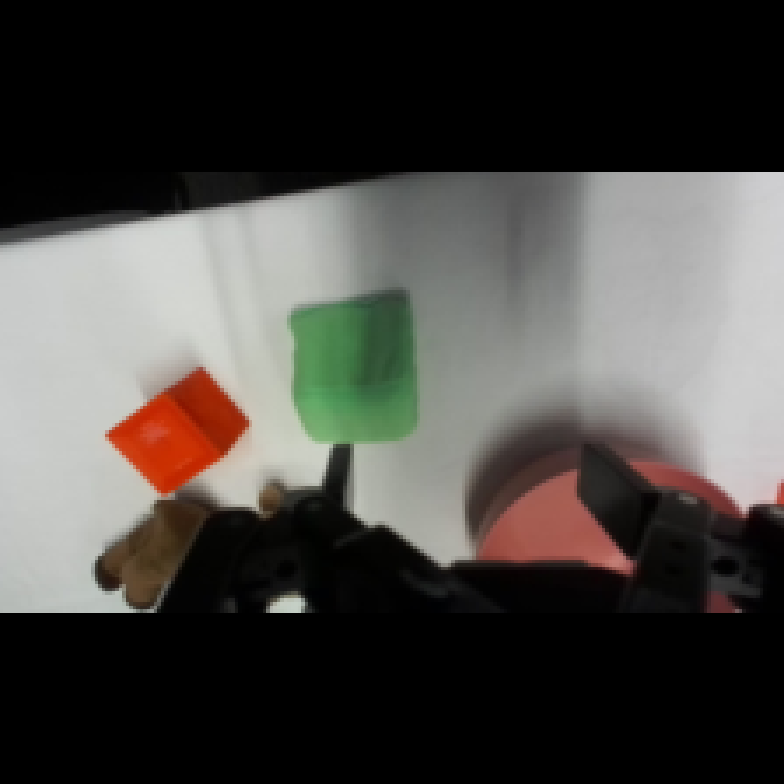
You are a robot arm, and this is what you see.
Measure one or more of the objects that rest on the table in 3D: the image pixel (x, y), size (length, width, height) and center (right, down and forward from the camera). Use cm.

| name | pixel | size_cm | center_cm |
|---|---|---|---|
| green cloth block | [355, 379] | [9.2, 7.6, 4.7] | [-2.1, -1.1, 27.7] |
| orange cube | [194, 425] | [6.0, 5.4, 5.2] | [-14.2, 2.6, 29.5] |

